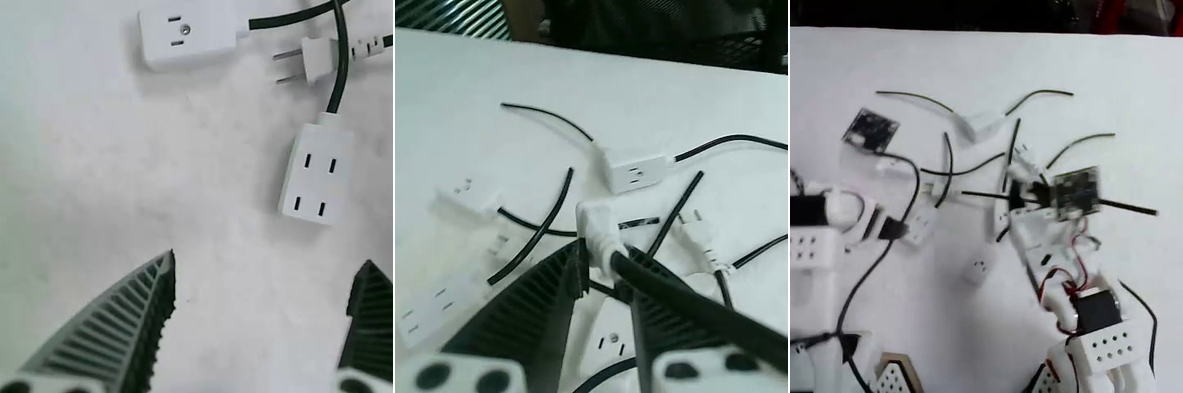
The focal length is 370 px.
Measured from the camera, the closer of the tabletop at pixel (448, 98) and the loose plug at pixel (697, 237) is the loose plug.
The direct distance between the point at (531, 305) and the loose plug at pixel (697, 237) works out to 17 centimetres.
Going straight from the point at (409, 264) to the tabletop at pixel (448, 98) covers 20 centimetres.
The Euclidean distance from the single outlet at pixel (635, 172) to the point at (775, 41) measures 47 centimetres.
